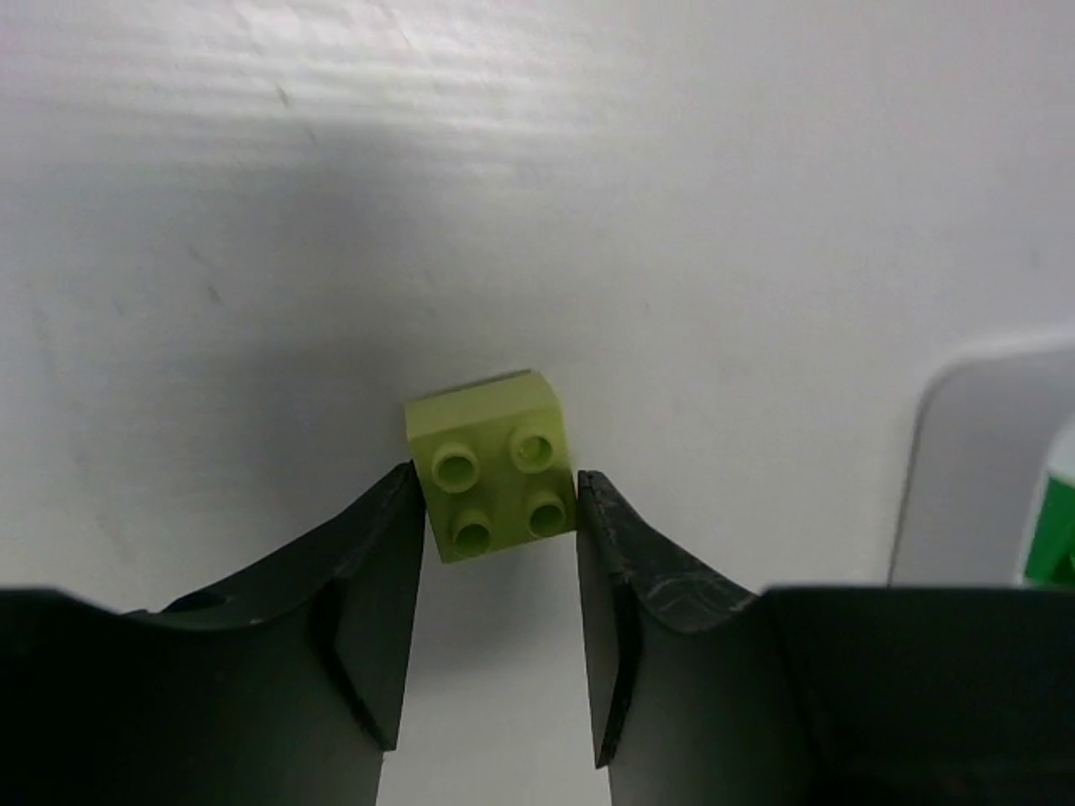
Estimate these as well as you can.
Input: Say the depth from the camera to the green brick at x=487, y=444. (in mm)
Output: I'd estimate 133 millimetres.
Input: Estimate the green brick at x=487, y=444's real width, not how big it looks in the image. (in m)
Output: I'd put it at 0.030 metres.
